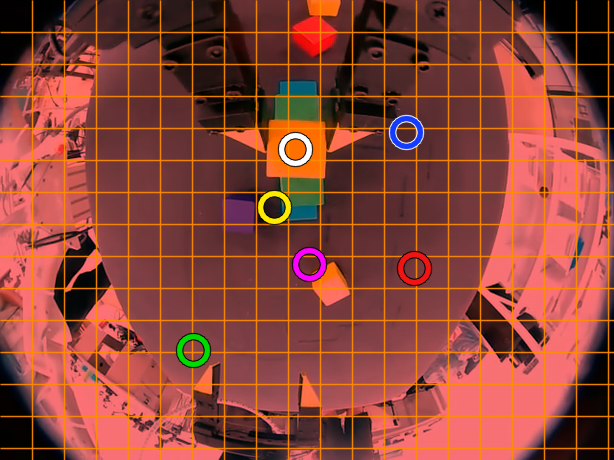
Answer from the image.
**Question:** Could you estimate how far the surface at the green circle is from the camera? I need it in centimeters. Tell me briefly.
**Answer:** That's 29.2 centimeters.

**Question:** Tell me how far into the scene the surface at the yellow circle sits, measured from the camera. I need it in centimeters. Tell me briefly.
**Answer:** Roughly 20.5 centimeters.

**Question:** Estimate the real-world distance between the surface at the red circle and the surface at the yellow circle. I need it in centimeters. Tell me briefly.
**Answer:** Best guess: 19.5 centimeters.

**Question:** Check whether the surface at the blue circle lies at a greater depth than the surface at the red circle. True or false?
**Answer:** False

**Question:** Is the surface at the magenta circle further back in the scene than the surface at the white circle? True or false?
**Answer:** True

